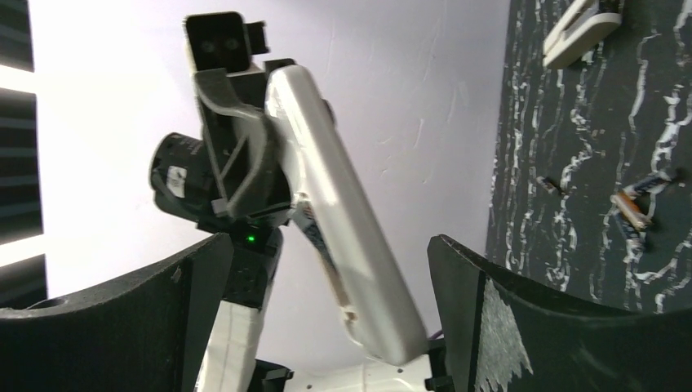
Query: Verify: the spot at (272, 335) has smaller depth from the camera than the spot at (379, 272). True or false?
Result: false
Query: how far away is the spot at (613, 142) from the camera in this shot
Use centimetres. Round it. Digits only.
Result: 35
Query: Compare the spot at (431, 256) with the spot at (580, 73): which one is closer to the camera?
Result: spot at (431, 256)
